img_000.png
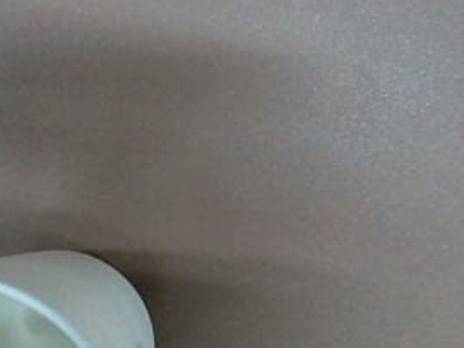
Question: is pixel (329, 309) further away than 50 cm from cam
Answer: no

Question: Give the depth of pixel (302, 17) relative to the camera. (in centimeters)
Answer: 19.3 cm

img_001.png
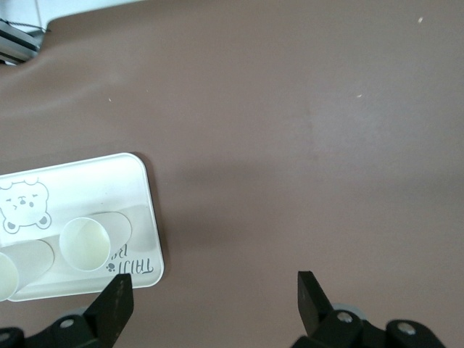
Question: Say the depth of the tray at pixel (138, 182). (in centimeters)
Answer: 44.7 cm

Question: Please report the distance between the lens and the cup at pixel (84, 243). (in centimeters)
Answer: 41.6 cm

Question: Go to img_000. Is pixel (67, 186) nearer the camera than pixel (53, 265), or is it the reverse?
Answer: pixel (53, 265)

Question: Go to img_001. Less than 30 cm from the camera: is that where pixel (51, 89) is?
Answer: no

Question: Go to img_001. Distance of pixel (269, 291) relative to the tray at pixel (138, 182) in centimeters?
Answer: 26.8 cm

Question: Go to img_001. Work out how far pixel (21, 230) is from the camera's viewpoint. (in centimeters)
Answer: 48.2 cm

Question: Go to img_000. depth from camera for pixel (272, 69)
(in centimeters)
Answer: 19.5 cm

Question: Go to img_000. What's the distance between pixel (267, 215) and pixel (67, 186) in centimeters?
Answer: 6.1 cm

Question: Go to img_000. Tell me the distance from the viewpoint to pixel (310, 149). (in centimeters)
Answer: 19.8 cm

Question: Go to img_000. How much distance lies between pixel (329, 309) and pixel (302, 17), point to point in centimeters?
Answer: 8.7 cm

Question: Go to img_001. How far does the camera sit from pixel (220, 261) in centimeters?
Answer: 44.5 cm

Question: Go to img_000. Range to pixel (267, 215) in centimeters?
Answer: 20.1 cm

